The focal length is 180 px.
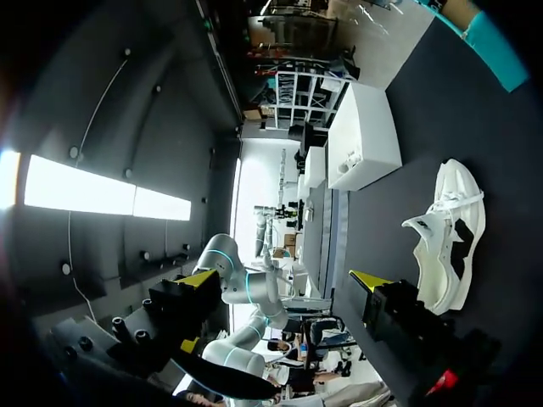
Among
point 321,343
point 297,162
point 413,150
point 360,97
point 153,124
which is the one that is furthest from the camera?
point 297,162

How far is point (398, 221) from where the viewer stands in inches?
17.80

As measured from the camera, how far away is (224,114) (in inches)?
159.83

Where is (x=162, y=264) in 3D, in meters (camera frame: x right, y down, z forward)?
(-2.139, 0.989, 2.483)

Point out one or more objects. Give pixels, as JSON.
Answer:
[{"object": "shoe", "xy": [450, 233]}]

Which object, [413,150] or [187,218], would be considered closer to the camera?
[413,150]

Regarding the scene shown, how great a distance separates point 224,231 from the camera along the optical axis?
189.61 inches

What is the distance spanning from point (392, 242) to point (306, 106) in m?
4.097

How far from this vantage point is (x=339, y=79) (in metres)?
2.483

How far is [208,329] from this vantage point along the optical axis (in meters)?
4.352

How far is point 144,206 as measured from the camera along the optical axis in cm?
138.5

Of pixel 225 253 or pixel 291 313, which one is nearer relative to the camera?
pixel 225 253

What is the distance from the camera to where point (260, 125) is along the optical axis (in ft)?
16.416

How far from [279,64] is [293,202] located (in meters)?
3.072

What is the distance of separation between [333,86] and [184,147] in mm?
3352

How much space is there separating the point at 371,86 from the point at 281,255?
4119mm

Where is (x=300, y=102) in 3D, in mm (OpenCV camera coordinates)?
(405, -2637, 3839)

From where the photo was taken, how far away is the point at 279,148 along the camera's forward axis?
16.302 ft
